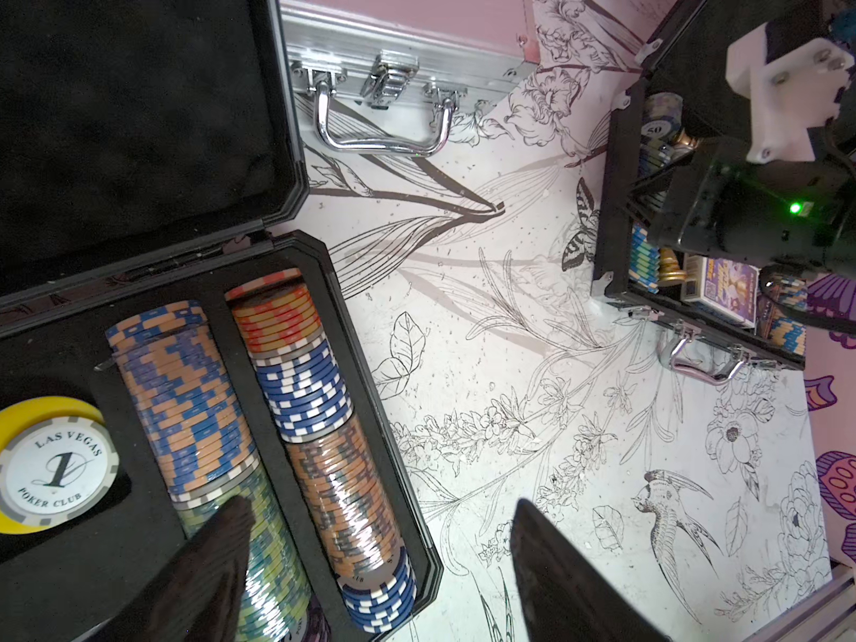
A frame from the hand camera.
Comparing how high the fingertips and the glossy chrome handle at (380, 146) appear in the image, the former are lower.
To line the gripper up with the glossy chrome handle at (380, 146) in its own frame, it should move 0.1 inches left and 2.8 inches up.
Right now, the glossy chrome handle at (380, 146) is 9.2 inches from the gripper tips.
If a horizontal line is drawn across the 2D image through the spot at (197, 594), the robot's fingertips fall above it.
